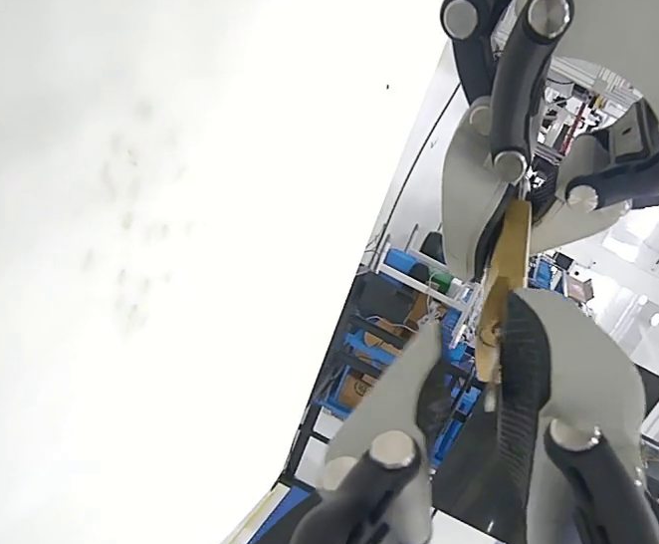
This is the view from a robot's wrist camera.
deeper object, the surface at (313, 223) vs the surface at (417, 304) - the surface at (417, 304)
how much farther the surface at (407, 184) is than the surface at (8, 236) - 301 centimeters
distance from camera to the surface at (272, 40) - 26 centimeters
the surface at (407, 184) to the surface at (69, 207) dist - 311 centimeters
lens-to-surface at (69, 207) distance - 21 centimeters
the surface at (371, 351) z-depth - 291 centimeters
